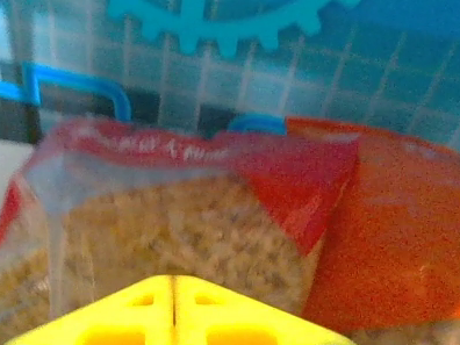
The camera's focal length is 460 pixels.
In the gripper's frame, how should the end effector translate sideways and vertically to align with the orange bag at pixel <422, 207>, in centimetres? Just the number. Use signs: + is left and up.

-10.6, -4.2

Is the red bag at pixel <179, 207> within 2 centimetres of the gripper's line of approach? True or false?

False

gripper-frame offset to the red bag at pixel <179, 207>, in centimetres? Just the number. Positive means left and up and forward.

-0.3, -3.9, 8.6

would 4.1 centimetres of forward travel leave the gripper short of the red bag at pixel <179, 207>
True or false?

True

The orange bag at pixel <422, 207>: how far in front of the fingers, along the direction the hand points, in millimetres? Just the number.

89

